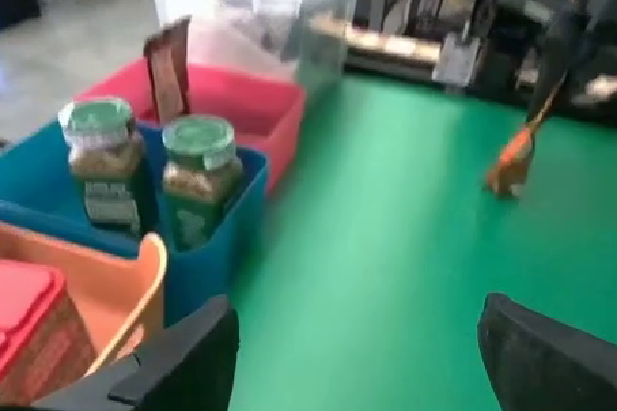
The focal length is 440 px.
Would the brownish sachet at pixel (166, 44) be on the left or right hand side of a person looking over the camera's shoulder?
A: right B: left
-> B
Would someone who claims the green-lidded jar at pixel (201, 181) lies right of the image centre be mistaken?
A: yes B: no
-> A
Would a rule saying the gripper must be to the right of the brownish sachet at pixel (166, 44), in the camera's view, be satisfied?
A: no B: yes
-> B
In standard image coordinates, where y grows downward, which of the brownish sachet at pixel (166, 44) or the green-lidded jar at pixel (201, 181) has the larger y value?
A: the green-lidded jar B: the brownish sachet
-> A
